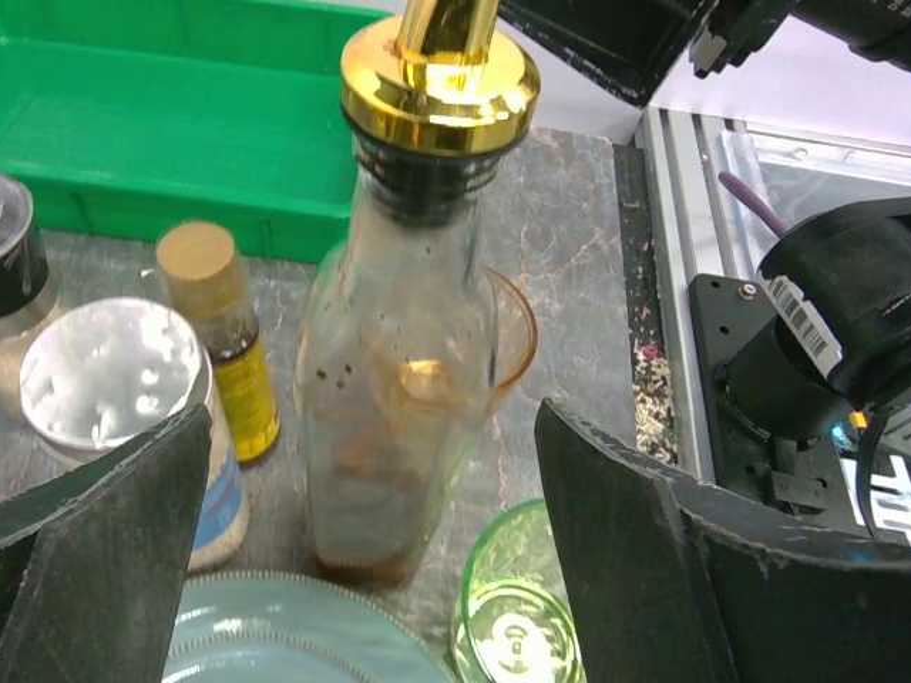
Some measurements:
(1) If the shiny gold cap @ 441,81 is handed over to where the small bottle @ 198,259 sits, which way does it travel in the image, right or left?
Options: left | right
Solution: left
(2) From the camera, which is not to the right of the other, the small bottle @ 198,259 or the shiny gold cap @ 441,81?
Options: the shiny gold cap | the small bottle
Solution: the small bottle
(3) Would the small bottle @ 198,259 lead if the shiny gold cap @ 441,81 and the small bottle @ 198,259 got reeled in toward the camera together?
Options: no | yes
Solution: no
